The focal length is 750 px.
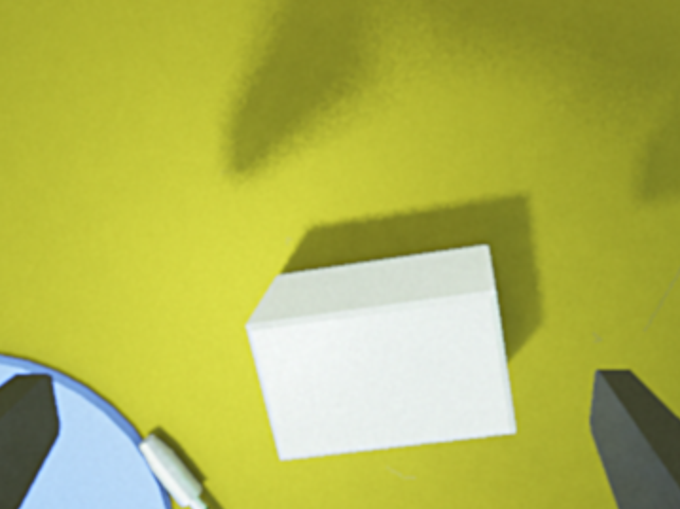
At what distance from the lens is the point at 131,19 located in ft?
0.605

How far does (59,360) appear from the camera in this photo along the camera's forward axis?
218 millimetres

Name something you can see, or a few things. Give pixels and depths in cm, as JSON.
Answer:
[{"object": "plug", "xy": [178, 479], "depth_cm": 21.8}, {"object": "block", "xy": [383, 354], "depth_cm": 16.7}]

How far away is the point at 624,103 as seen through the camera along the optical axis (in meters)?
0.174

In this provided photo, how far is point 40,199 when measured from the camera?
0.203 m

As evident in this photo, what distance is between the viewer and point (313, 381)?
171 millimetres

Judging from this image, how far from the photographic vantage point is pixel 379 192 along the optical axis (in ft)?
0.622

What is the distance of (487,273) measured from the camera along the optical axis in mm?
170

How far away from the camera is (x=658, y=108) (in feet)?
0.568
